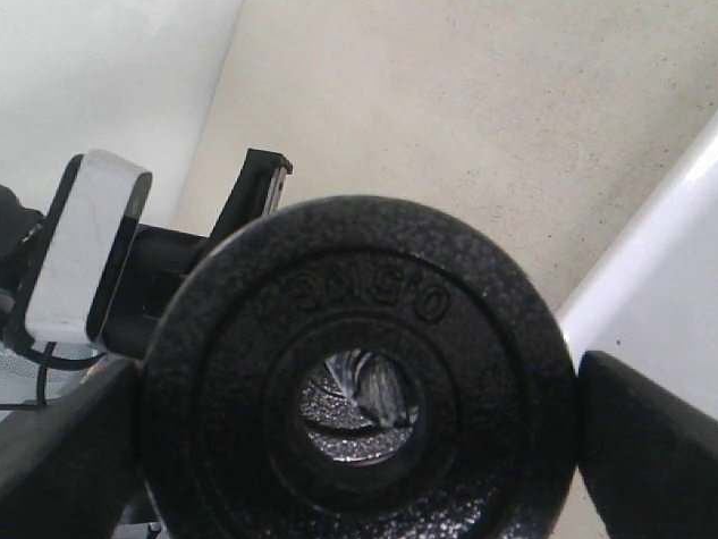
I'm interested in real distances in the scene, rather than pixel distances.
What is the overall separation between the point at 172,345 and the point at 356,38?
479 millimetres

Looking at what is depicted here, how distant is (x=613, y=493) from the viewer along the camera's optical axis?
10.0cm

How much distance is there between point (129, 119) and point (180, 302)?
77.5 cm

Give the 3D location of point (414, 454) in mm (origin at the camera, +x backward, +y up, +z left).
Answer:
(-79, -26, -8)

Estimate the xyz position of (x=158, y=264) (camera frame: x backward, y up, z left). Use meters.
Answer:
(-0.248, 0.002, 0.089)

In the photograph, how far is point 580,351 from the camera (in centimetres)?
27.7

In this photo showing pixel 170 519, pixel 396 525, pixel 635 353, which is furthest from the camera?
pixel 635 353

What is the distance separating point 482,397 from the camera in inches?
4.27

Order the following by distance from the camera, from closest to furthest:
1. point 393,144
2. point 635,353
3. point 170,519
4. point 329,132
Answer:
point 170,519, point 635,353, point 393,144, point 329,132

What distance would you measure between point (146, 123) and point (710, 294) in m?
0.76

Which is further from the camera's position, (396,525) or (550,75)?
(550,75)

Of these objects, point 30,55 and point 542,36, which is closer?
point 542,36

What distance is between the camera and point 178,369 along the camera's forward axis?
0.10m

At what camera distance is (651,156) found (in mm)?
267

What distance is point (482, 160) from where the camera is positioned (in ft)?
1.18

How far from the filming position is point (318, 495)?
0.07 m

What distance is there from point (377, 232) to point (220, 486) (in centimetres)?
5.6

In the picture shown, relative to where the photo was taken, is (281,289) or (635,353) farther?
(635,353)

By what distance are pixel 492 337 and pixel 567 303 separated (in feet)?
0.61

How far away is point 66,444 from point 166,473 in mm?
27

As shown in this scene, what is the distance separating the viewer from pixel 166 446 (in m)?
0.11

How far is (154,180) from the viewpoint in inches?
33.28

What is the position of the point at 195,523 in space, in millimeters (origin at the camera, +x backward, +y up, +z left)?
(-104, -46, 30)
